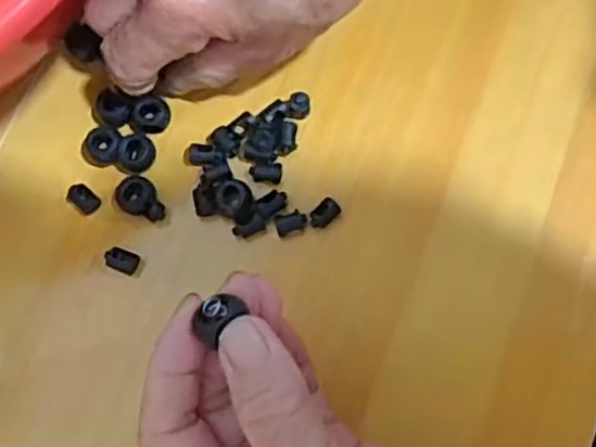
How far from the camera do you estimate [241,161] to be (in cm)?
33.7

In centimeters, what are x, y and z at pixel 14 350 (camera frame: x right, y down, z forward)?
(-12.5, 5.6, 32.2)

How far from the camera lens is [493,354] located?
313 millimetres

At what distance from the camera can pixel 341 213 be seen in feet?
1.07

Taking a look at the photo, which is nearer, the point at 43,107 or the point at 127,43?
the point at 127,43

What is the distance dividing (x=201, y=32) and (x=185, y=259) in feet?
0.35

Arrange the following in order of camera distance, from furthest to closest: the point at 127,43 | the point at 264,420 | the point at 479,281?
1. the point at 479,281
2. the point at 127,43
3. the point at 264,420

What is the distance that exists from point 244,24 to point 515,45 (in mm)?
140

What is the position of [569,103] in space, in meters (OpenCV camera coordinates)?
(0.126, -0.056, 0.326)

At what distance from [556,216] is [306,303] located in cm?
11.9

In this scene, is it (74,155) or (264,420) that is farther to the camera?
(74,155)

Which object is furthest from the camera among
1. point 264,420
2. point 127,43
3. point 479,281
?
point 479,281

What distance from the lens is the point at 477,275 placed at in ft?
1.04

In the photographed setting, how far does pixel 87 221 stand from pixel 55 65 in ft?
0.27

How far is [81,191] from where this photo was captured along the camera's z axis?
0.33 meters

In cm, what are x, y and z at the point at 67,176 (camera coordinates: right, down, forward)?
(-10.7, -2.2, 33.9)

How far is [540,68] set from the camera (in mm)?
331

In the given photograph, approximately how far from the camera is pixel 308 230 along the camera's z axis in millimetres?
327

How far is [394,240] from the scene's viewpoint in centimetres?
32.4

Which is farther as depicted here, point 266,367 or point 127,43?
point 127,43

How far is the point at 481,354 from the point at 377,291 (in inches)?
2.10

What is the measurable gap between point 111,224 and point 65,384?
0.242ft

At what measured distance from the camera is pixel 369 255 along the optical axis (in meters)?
0.33
